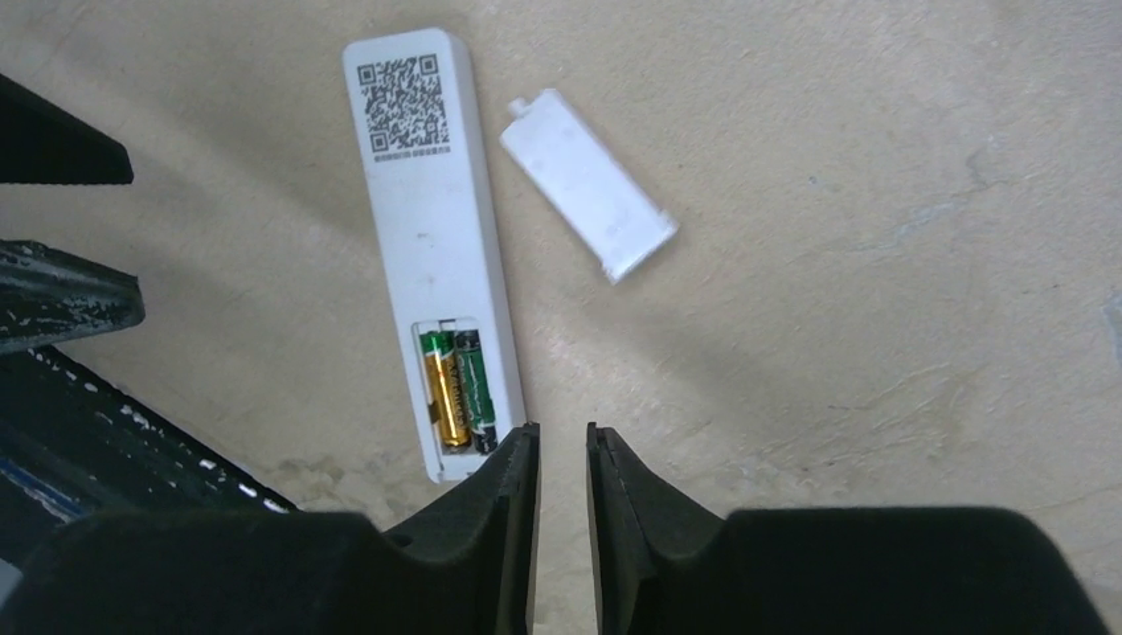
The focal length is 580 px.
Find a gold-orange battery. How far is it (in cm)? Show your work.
Pixel: (438, 349)
Edge pixels: (435, 332), (456, 445)
Span in pixels = √((456 - 435)² + (445 - 332)²) = 115 px
Physical span ≈ 4.2 cm
Distance from the camera = focal length × physical span / span in pixels = 580 × 4.2 / 115 = 21.2 cm
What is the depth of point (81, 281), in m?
0.122
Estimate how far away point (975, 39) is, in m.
0.167
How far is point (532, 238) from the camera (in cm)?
20.1
